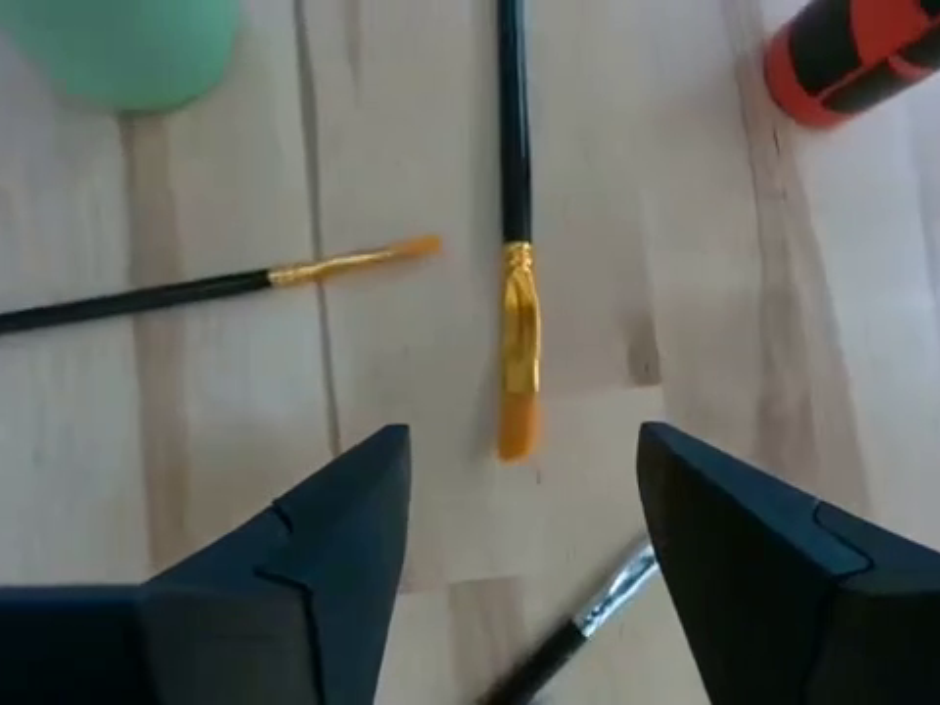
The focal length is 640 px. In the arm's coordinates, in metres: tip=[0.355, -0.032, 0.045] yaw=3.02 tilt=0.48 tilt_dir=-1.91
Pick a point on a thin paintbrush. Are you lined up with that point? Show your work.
Thin paintbrush: at (161, 296)
Spot straight below the gripper: (496, 442)
Gap right in the picture ≈ -0.082 m
Gap up in the picture ≈ 0.033 m
Picture right, in the arm's axes = (cos(yaw), sin(yaw)) = (cos(3.02), sin(3.02)) = (-0.993, 0.121)
Picture up, in the arm's axes = (-sin(yaw), cos(yaw)) = (-0.121, -0.993)
Move = gap right × picture right + gap up × picture up = -0.082 × (-0.993, 0.121) + 0.033 × (-0.121, -0.993) = (0.077, -0.043) m
New position = tip + move = (0.355, -0.032) + (0.077, -0.043) = (0.432, -0.075) m
Length of the move = √(0.077² + (-0.043)²) = 0.088 m
Lined up (within 0.02 m)? 0.088 ≥ 0.02, so no
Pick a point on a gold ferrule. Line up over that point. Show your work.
Gold ferrule: at (523, 320)
Spot straight below the gripper: (496, 442)
Gap right in the picture ≈ 0.006 m
Gap up in the picture ≈ 0.031 m
Picture right, in the arm's axes = (cos(yaw), sin(yaw)) = (cos(3.02), sin(3.02)) = (-0.993, 0.121)
Picture up, in the arm's axes = (-sin(yaw), cos(yaw)) = (-0.121, -0.993)
Move = gap right × picture right + gap up × picture up = 0.006 × (-0.993, 0.121) + 0.031 × (-0.121, -0.993) = (-0.010, -0.030) m
New position = tip + move = (0.355, -0.032) + (-0.010, -0.030) = (0.345, -0.062) m
Length of the move = √((-0.010)² + (-0.030)²) = 0.032 m
Already lined up (within 0.02 m)? 0.032 ≥ 0.02, so no
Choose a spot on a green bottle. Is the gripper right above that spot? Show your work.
Green bottle: at (132, 55)
Spot straight below the gripper: (496, 442)
Gap right in the picture ≈ -0.081 m
Gap up in the picture ≈ 0.080 m
Picture right, in the arm's axes = (cos(yaw), sin(yaw)) = (cos(3.02), sin(3.02)) = (-0.993, 0.121)
Picture up, in the arm's axes = (-sin(yaw), cos(yaw)) = (-0.121, -0.993)
Move = gap right × picture right + gap up × picture up = -0.081 × (-0.993, 0.121) + 0.080 × (-0.121, -0.993) = (0.071, -0.089) m
New position = tip + move = (0.355, -0.032) + (0.071, -0.089) = (0.426, -0.121) m
Length of the move = √(0.071² + (-0.089)²) = 0.114 m
Lined up (within 0.02 m)? 0.114 ≥ 0.02, so no
